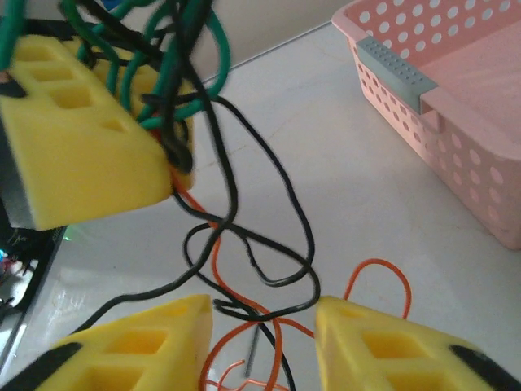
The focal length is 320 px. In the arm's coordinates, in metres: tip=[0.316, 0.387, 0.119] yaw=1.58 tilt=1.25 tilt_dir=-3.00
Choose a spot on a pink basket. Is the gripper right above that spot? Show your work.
Pink basket: pixel (461, 42)
Where the gripper would land: (335, 388)
Offset right in the picture ≈ 0.160 m
Offset up in the picture ≈ 0.260 m
Picture right, in the arm's axes = (cos(yaw), sin(yaw)) = (cos(1.58), sin(1.58)) = (-0.009, 1.000)
Picture up, in the arm's axes = (-sin(yaw), cos(yaw)) = (-1.000, -0.009)
Move = offset right * picture right + offset up * picture up = 0.160 * (-0.009, 1.000) + 0.260 * (-1.000, -0.009) = (-0.261, 0.158) m
Target = tip + move = (0.316, 0.387) + (-0.261, 0.158) = (0.055, 0.545) m
Length of the move = sqrt((-0.261)^2 + 0.158^2) = 0.305 m
Lined up (within 0.02 m)? 0.305 >= 0.02, so no
